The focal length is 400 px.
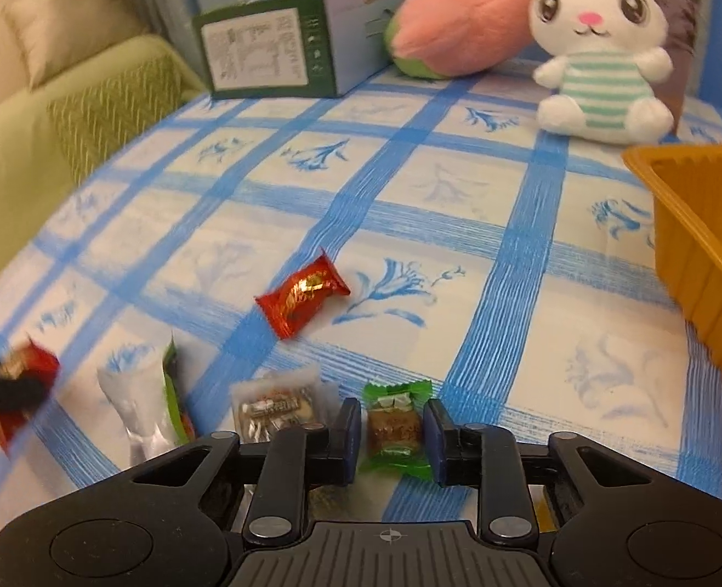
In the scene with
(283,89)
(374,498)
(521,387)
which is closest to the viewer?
(374,498)

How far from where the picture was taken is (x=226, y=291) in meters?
0.240

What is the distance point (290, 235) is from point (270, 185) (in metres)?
0.070

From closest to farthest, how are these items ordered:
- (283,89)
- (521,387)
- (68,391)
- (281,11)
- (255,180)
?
(521,387)
(68,391)
(255,180)
(281,11)
(283,89)

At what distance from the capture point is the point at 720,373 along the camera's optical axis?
147 mm

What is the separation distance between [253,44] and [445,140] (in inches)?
10.63

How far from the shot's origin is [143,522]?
5.3cm

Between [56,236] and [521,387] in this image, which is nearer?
[521,387]

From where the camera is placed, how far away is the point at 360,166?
1.005 ft

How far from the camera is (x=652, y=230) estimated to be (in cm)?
21.9

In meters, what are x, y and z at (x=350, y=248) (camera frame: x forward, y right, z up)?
(0.246, -0.007, 0.027)

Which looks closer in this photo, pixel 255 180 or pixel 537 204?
pixel 537 204

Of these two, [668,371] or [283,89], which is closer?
[668,371]

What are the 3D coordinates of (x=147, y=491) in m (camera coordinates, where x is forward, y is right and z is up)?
(0.061, -0.039, -0.035)

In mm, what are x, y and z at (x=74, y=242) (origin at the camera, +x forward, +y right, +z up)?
(319, -273, 51)

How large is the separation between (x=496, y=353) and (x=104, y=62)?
4.444ft

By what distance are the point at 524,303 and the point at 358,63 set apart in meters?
0.362

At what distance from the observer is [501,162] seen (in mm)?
289

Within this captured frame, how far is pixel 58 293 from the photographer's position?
273mm

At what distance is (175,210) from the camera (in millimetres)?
313

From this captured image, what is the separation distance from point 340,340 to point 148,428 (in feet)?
0.338

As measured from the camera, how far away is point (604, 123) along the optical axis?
27.0cm

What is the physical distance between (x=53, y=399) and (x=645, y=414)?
1.094ft
